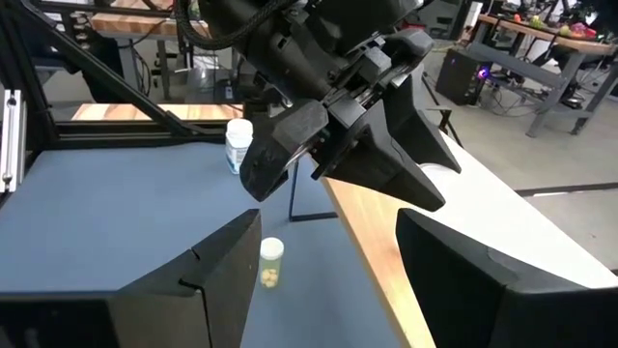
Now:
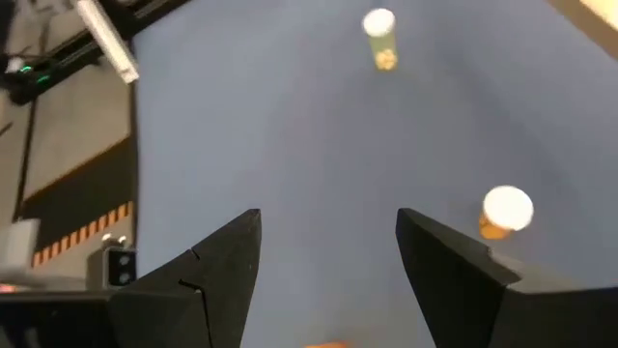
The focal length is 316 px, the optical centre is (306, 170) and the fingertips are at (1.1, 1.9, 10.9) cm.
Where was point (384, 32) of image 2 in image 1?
[274, 257]
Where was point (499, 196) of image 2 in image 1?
out of view
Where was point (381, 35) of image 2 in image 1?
[271, 258]
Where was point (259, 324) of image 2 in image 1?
out of view
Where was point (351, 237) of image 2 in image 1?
out of view
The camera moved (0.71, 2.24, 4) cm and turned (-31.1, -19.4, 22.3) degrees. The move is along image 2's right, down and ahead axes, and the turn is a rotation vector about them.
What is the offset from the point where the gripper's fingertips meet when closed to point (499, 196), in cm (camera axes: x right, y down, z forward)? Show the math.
Match in image 1: out of view, so can't triangulate
Depth ≈ 19.3 cm
Right of the camera = (x - centre x) * depth / focal length = (499 - 306) * 19.3 / 316 = 11.8 cm
Down from the camera = (y - centre y) * depth / focal length = (196 - 170) * 19.3 / 316 = 1.6 cm
Offset = (right, down, depth) - fingertips = (11.8, 1.6, 19.3) - (1.1, 1.9, 10.9) = (10.7, -0.3, 8.4) cm
Between the fingers? no
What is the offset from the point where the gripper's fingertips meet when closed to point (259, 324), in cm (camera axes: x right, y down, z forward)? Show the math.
Match in image 1: out of view, so can't triangulate
Depth ≈ 27.5 cm
Right of the camera = (x - centre x) * depth / focal length = (259 - 306) * 27.5 / 316 = -4.1 cm
Down from the camera = (y - centre y) * depth / focal length = (324 - 170) * 27.5 / 316 = 13.4 cm
Offset = (right, down, depth) - fingertips = (-4.1, 13.4, 27.5) - (1.1, 1.9, 10.9) = (-5.2, 11.5, 16.6) cm
Between the fingers? no
